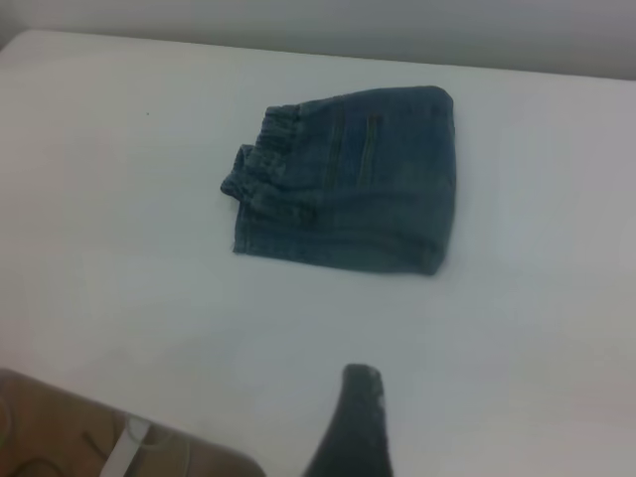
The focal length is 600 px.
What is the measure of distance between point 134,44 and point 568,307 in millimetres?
790

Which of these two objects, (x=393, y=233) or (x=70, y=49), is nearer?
(x=393, y=233)

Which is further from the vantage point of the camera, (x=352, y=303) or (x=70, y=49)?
(x=70, y=49)

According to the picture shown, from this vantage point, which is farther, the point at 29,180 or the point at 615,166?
the point at 29,180

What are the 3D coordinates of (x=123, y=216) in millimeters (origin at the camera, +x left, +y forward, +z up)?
(242, 779, 36)

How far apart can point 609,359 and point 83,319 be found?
21.51 inches

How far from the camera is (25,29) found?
1.137 m

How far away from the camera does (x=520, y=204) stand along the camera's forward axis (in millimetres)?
657

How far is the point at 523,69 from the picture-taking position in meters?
0.857

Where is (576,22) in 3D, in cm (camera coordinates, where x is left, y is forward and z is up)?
(-33.6, 77.6, 28.2)

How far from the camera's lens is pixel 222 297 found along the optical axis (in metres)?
0.670

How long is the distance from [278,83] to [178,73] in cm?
17.5

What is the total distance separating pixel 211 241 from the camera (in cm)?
72.1

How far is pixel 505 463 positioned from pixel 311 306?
238mm

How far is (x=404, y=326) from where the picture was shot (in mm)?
603

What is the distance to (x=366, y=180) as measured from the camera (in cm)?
68.9

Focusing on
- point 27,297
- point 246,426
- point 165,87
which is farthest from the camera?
point 165,87

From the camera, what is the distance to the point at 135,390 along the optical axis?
627mm

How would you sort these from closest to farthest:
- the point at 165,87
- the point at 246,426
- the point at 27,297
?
1. the point at 246,426
2. the point at 27,297
3. the point at 165,87

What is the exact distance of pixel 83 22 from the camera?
1072mm

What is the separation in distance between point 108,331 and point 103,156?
29.2 cm

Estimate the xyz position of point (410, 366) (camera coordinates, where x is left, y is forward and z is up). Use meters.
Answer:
(-0.094, 0.576, -0.117)

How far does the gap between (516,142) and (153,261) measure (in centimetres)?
44.9
